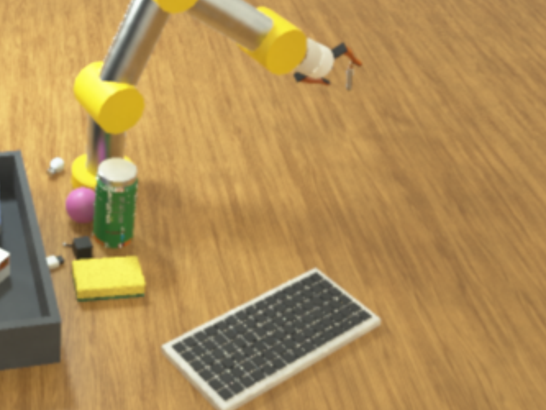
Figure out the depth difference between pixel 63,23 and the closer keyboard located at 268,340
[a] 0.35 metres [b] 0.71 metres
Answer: b
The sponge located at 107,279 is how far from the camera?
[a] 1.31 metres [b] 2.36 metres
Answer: a
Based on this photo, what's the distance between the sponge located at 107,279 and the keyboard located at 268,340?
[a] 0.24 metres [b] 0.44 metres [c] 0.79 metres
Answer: a
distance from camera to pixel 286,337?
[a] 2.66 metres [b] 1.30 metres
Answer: b
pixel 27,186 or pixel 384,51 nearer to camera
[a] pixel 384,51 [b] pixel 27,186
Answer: b
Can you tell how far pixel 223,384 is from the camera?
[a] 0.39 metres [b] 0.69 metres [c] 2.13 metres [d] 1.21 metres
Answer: d
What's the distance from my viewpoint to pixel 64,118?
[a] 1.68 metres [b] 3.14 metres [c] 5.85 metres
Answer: a
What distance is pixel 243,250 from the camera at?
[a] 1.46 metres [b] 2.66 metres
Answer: a
